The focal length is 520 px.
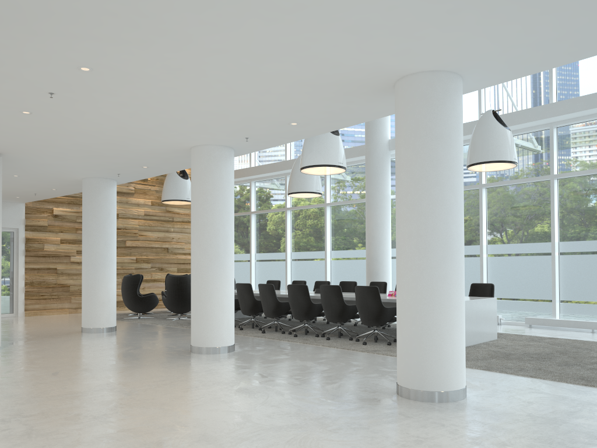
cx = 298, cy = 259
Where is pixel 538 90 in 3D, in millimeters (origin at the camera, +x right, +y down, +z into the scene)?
(5198, -3666, 11175)

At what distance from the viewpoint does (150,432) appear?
3.94 meters

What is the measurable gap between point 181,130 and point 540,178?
7834 mm

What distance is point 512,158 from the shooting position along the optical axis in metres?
9.05

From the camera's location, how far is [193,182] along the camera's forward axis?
777cm

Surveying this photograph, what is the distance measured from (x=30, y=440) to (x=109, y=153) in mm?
5487

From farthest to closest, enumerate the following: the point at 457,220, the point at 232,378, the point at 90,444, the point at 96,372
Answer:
the point at 96,372 > the point at 232,378 > the point at 457,220 > the point at 90,444

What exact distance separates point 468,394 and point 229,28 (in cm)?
398

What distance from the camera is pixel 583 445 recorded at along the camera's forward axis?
3.62 meters

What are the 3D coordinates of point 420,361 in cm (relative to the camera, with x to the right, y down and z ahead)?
(114, 96, 485)

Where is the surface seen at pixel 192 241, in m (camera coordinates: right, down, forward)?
(-1.59, -0.28, 7.79)

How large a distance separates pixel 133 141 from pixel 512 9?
5.43m

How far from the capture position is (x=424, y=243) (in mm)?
4849

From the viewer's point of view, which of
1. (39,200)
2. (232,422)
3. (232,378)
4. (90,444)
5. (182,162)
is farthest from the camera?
(39,200)

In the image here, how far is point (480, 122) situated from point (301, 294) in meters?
4.47

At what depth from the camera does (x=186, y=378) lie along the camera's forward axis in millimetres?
5923

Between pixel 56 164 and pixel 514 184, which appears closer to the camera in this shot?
pixel 56 164

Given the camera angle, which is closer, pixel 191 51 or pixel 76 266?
pixel 191 51

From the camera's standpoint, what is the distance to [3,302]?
1384 cm

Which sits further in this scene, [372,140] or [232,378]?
[372,140]

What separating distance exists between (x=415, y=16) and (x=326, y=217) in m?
11.4

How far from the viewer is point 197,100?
5686 millimetres

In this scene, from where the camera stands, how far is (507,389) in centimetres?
528
